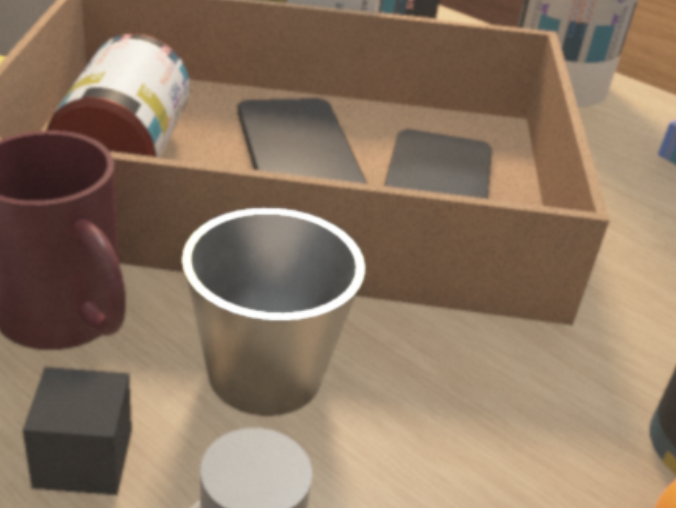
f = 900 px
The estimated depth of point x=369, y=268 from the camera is 52.8 cm.
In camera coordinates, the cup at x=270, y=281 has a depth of 48.3 cm.
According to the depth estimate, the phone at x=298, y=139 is 66.4 cm from the camera.
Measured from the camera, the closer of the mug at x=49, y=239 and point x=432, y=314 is the mug at x=49, y=239.
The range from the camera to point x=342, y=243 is 45.4 cm.
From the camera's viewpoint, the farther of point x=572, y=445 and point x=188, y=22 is point x=188, y=22.
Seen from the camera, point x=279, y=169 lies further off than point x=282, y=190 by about 12.7 cm.
